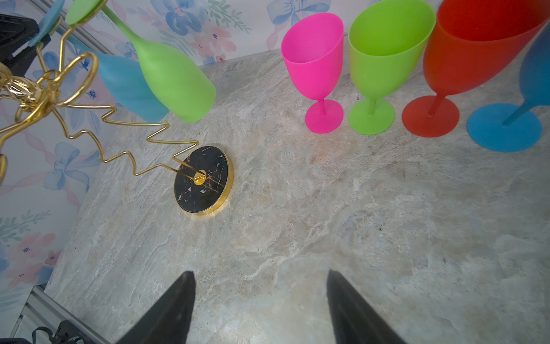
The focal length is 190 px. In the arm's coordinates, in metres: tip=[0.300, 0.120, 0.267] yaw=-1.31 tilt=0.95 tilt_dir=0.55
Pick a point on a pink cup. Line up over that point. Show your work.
Pink cup: pixel (312, 44)
Where the gripper would land: (316, 269)
Offset right in the image ≈ 0.046 m (as if seen from straight overhead; perspective puts the point's pixel left of the landing spot)
Offset up in the image ≈ 0.292 m
Image right, in the arm's axes = (cos(yaw), sin(yaw)) = (cos(-1.31), sin(-1.31)) = (0.258, -0.966)
Image up, in the arm's axes = (-sin(yaw), cos(yaw)) = (0.966, 0.258)
Move = offset right · image right + offset up · image up = 0.046 · (0.258, -0.966) + 0.292 · (0.966, 0.258) = (0.294, 0.031) m
Target = tip + move = (0.300, 0.120) + (0.294, 0.031) = (0.594, 0.151) m
Distance to move = √(0.294² + 0.031²) = 0.296 m
Lined up to begin with (within 0.02 m)? 0.296 ≥ 0.02, so no
